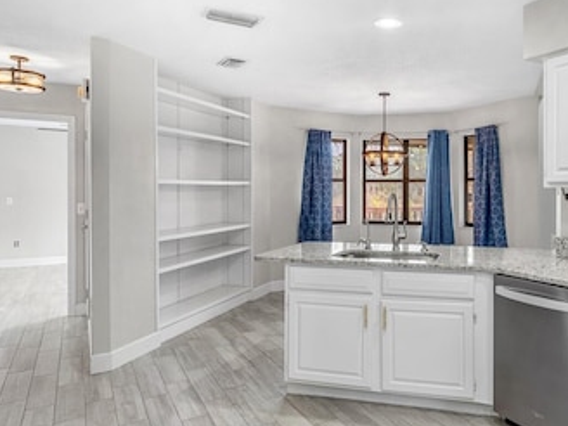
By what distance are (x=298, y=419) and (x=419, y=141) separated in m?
4.82

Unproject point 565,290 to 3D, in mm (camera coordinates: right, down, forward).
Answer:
(1385, 385, 2115)

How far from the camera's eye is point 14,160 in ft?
30.2

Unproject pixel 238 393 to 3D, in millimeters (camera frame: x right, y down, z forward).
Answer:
(-269, 1212, 3378)

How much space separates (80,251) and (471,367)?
14.5 feet

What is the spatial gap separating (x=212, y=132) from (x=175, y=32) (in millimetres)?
2247

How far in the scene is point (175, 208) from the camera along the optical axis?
5239mm

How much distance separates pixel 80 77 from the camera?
5127mm

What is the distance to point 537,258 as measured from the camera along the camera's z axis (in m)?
2.74

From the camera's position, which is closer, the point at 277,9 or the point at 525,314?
the point at 525,314

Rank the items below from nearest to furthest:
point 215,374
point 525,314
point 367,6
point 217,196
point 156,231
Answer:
point 525,314 < point 367,6 < point 215,374 < point 156,231 < point 217,196

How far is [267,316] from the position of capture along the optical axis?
209 inches

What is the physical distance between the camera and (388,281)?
2871 mm

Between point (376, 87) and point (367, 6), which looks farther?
point (376, 87)

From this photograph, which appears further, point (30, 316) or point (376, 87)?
point (30, 316)

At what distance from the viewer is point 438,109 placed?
20.4 ft

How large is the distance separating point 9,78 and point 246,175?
2.58 metres

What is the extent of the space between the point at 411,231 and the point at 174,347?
3.79 metres

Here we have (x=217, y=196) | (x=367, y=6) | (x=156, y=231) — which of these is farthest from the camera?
(x=217, y=196)

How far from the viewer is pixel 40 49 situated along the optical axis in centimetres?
418

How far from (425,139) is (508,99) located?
4.74ft

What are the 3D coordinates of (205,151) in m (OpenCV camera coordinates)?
(-0.83, -0.71, 5.65)

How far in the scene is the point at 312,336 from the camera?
315cm
